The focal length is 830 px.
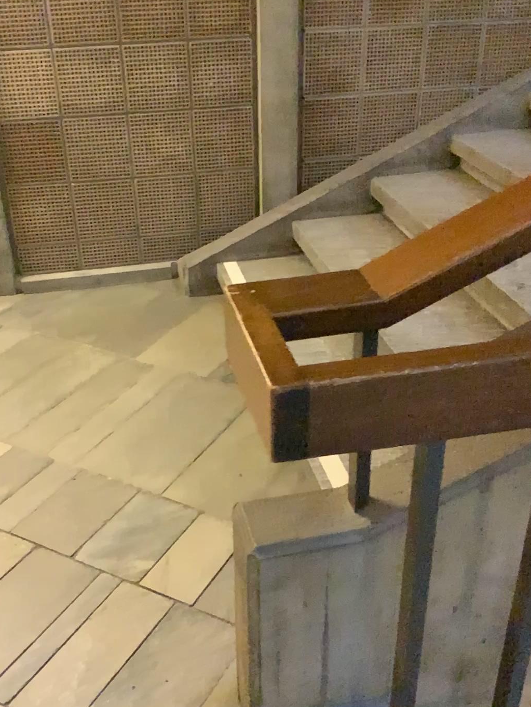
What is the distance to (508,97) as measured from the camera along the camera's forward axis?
345 centimetres

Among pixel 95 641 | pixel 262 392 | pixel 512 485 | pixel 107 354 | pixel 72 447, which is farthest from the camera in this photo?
pixel 107 354

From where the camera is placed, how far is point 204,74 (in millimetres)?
3220

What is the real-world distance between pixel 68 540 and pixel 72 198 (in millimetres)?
1669

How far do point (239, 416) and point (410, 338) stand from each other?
0.58 m

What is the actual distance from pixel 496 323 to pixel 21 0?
203 centimetres

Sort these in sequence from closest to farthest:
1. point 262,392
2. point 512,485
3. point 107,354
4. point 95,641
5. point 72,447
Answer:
point 262,392 < point 512,485 < point 95,641 < point 72,447 < point 107,354

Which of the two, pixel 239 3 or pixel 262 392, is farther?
pixel 239 3

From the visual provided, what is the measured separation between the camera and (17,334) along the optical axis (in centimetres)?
313

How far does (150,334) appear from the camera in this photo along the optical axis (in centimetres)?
312

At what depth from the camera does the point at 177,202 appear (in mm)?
3437

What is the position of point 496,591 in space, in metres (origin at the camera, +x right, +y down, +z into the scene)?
(0.42, 0.44, 1.52)

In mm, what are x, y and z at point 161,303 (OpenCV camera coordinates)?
(-423, -204, 3360)

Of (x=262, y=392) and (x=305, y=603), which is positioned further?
(x=305, y=603)

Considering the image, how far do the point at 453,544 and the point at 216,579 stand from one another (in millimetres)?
737

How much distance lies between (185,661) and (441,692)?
0.54 m

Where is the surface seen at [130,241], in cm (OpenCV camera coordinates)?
(-57, -47, 347)

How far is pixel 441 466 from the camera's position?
1372 millimetres

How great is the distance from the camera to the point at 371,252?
9.99 feet

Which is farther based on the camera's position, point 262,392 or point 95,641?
point 95,641

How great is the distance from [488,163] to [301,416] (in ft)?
8.04

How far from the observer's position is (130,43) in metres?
3.10

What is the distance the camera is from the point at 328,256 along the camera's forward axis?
3.11 meters
